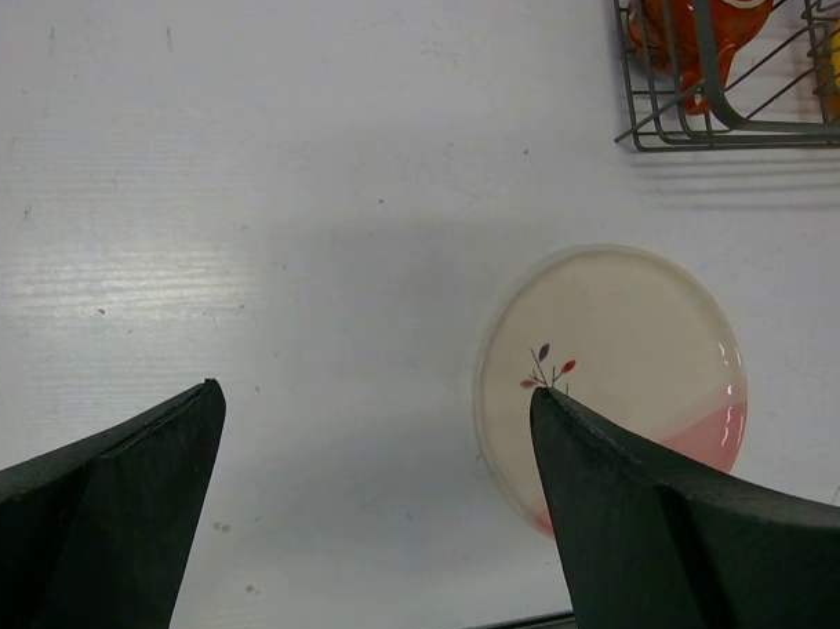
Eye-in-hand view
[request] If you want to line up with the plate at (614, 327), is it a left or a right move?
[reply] Right.
